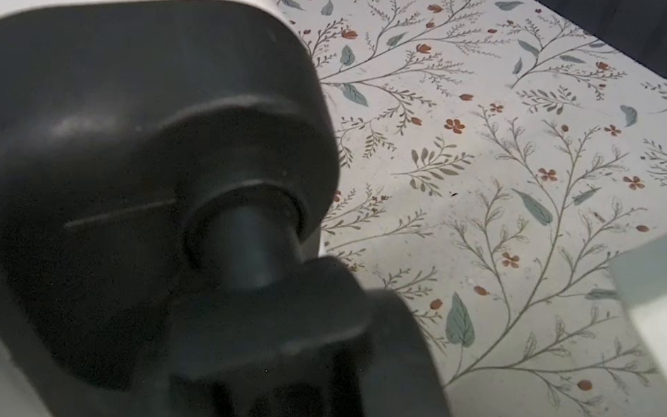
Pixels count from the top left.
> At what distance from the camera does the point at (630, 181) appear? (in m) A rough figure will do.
Around 0.37 meters.
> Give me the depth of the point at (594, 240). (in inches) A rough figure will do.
Around 13 inches.
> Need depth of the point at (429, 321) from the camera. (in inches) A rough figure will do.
Around 12 inches.
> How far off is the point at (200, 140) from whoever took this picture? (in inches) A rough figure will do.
Around 3 inches.
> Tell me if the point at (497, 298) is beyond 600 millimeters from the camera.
Nope.
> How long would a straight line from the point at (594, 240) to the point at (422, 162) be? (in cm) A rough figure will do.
Around 13 centimeters.
